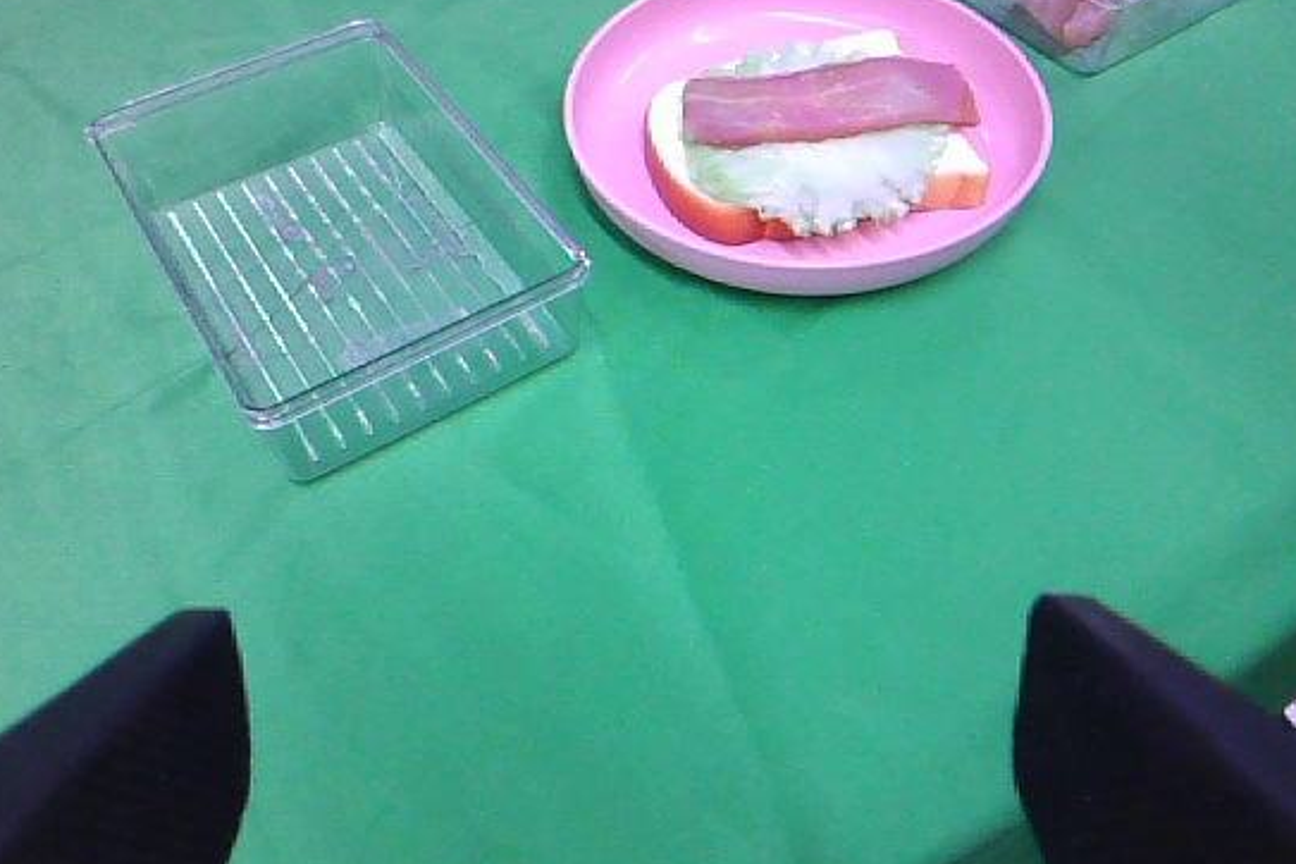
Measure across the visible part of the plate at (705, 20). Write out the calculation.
True size ≈ 20.7 cm
Opposite edges: (566, 128), (1051, 128)
Size in the image = 1051 − 566 = 485 px
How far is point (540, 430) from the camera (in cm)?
44.2
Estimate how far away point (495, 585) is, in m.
0.401
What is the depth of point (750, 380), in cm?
45.5
